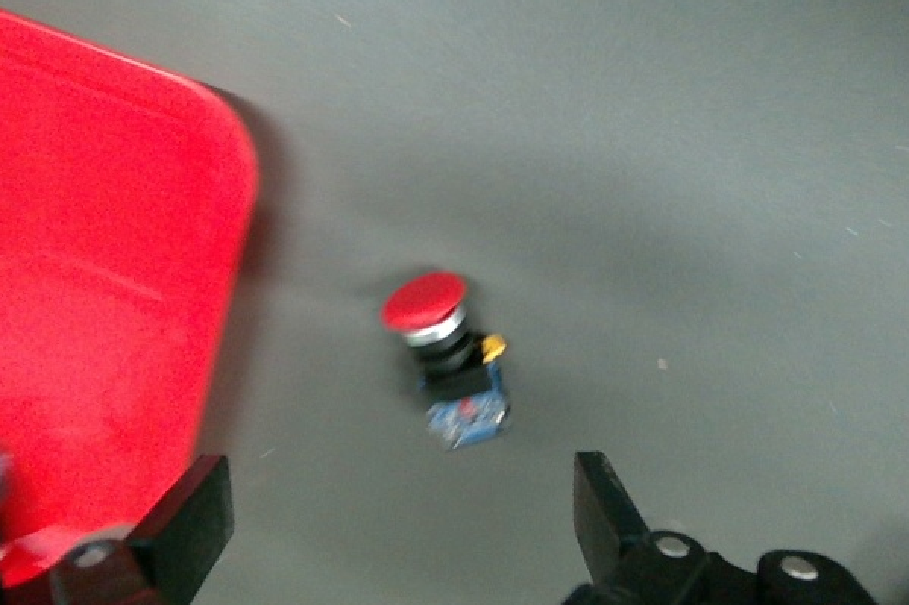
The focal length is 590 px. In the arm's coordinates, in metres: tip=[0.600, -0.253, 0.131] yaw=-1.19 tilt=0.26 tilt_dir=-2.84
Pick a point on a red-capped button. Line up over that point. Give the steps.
Red-capped button: at (425, 300)
Where the gripper would land: (422, 331)
Offset right in the image ≈ 0.001 m
Offset up in the image ≈ 0.011 m
Image right, in the arm's axes = (cos(yaw), sin(yaw)) = (cos(-1.19), sin(-1.19)) = (0.372, -0.928)
Image up, in the arm's axes = (-sin(yaw), cos(yaw)) = (0.928, 0.372)
Move = offset right · image right + offset up · image up = 0.001 · (0.372, -0.928) + 0.011 · (0.928, 0.372) = (0.011, 0.003) m
Goal = tip + move = (0.600, -0.253) + (0.011, 0.003) = (0.611, -0.250) m
Length of the move = √(0.011² + 0.003²) = 0.011 m
Lined up before moving (within 0.02 m)? 0.011 < 0.02, so yes
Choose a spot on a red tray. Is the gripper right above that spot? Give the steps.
Red tray: at (105, 176)
Where the gripper would land: (422, 331)
Offset right in the image ≈ -0.145 m
Offset up in the image ≈ 0.067 m
Image right, in the arm's axes = (cos(yaw), sin(yaw)) = (cos(-1.19), sin(-1.19)) = (0.372, -0.928)
Image up, in the arm's axes = (-sin(yaw), cos(yaw)) = (0.928, 0.372)
Move = offset right · image right + offset up · image up = -0.145 · (0.372, -0.928) + 0.067 · (0.928, 0.372) = (0.008, 0.159) m
Goal = tip + move = (0.600, -0.253) + (0.008, 0.159) = (0.608, -0.094) m
Length of the move = √(0.008² + 0.159²) = 0.159 m
Lined up (within 0.02 m)? 0.159 ≥ 0.02, so no
